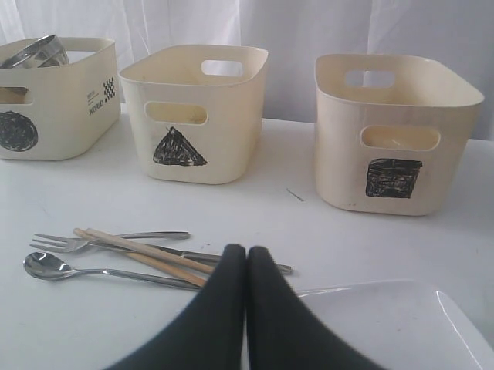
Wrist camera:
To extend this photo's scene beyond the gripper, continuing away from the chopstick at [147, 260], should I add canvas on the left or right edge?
right
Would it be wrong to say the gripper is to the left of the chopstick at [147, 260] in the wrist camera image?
yes
